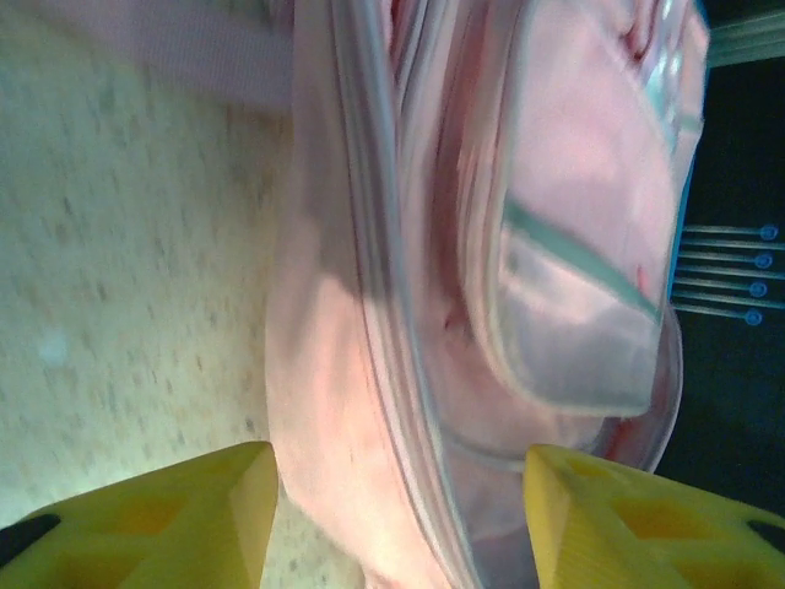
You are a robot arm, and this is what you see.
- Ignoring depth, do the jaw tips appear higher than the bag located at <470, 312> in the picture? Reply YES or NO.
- NO.
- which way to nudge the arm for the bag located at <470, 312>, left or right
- right
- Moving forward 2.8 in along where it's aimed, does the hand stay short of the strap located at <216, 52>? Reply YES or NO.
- YES
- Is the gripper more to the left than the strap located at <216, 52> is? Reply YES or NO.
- NO
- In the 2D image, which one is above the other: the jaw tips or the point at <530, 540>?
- In the 2D image, the jaw tips are above the point at <530, 540>.
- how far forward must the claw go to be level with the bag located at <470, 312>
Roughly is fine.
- I'd say 0.06 m.
